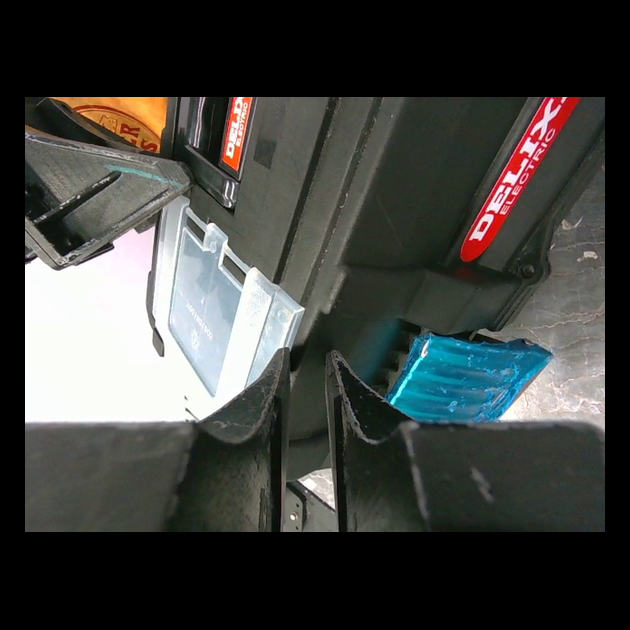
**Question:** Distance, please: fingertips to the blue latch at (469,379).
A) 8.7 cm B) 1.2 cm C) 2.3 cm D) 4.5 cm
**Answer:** A

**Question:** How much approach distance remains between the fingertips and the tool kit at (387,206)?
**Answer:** 2.2 cm

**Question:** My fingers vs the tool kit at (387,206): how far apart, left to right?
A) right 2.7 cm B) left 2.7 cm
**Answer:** A

